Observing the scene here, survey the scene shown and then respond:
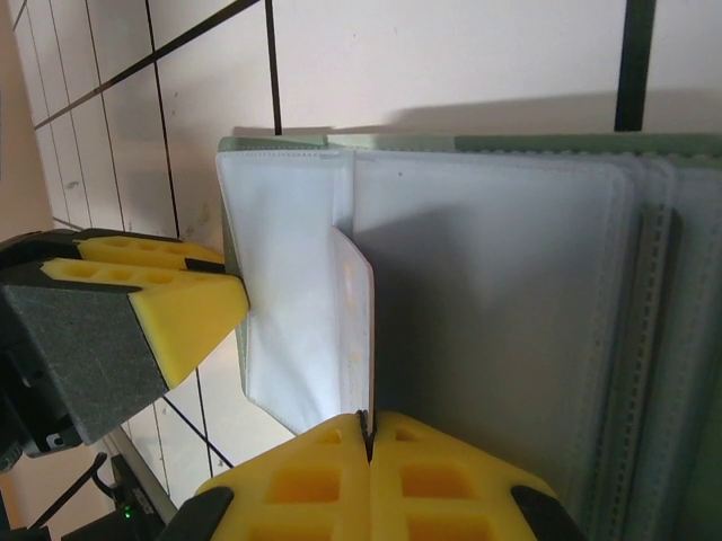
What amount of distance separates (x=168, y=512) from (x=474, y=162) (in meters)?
0.392

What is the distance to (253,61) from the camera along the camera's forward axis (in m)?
0.141

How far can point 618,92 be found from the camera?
68 mm

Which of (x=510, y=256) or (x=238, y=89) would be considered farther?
(x=238, y=89)

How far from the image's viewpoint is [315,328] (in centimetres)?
13.6

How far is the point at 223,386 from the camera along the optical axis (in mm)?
216

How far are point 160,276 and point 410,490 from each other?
0.382 ft

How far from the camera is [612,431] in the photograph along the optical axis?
0.241ft

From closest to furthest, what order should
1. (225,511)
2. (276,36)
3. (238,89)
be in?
(225,511) < (276,36) < (238,89)

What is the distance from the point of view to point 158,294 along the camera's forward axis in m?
0.138

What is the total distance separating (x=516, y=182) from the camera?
77 millimetres

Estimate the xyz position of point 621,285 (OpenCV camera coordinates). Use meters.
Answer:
(0.040, 0.002, 0.067)

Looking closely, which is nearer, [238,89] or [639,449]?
[639,449]

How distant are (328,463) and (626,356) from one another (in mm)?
50

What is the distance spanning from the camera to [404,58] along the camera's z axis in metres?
0.097

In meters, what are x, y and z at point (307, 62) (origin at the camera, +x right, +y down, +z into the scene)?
(-0.015, -0.059, 0.122)

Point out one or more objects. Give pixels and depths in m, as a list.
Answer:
- pale inner sleeve (288, 283): 0.142 m

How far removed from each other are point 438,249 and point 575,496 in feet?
0.173
